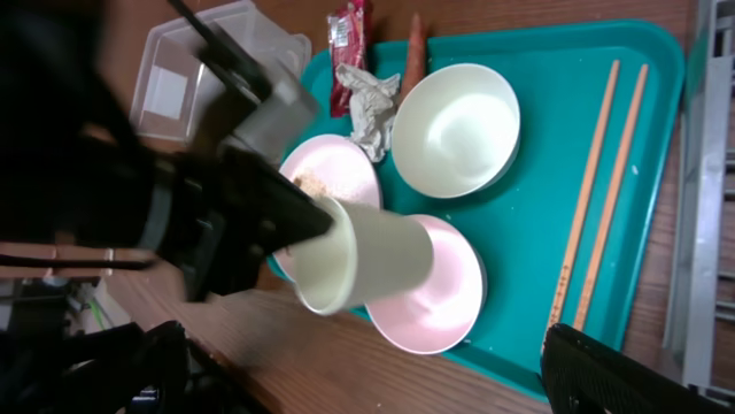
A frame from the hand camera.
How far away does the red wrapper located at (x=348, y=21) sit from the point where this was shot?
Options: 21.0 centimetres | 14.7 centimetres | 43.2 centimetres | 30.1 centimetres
43.2 centimetres
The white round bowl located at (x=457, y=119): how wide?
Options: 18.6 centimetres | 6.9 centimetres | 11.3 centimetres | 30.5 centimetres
11.3 centimetres
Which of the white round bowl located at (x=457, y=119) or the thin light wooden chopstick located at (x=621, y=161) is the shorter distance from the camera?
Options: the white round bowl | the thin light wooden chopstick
the thin light wooden chopstick
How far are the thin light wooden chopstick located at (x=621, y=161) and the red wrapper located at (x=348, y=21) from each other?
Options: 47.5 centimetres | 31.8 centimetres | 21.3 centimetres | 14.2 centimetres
31.8 centimetres
